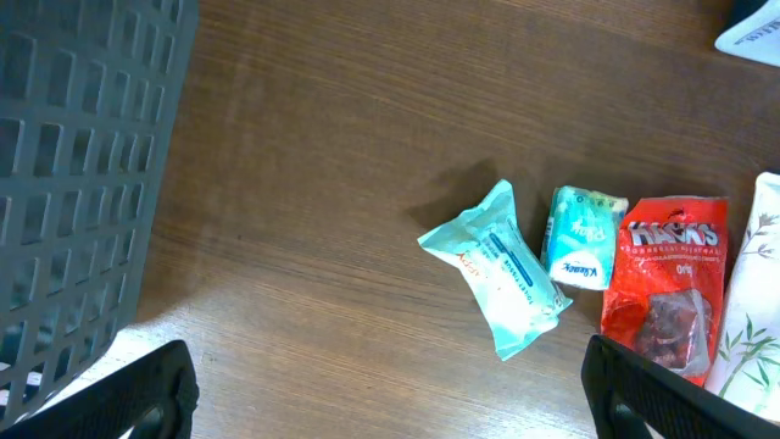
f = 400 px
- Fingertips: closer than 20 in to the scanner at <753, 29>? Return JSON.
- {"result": true}
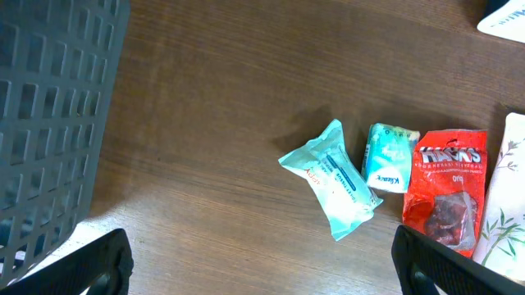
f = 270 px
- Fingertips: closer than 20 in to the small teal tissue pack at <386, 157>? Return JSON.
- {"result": true}
